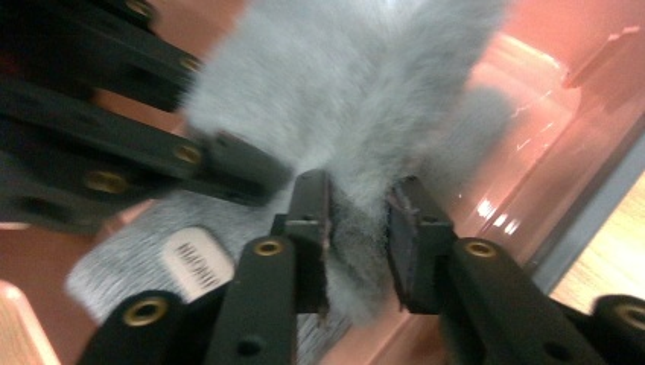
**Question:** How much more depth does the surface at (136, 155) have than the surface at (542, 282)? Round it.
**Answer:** 2 cm.

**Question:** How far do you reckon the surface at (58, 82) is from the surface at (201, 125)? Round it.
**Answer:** 4 cm.

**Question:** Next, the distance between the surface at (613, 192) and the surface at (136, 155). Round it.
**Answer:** 11 cm.

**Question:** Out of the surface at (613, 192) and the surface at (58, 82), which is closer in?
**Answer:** The surface at (613, 192).

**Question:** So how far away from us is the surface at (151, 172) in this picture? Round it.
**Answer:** 9 cm.

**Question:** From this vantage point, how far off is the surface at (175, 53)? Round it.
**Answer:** 11 cm.

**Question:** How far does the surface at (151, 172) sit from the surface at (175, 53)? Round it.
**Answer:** 4 cm.

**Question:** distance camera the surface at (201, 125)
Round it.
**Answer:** 11 cm.

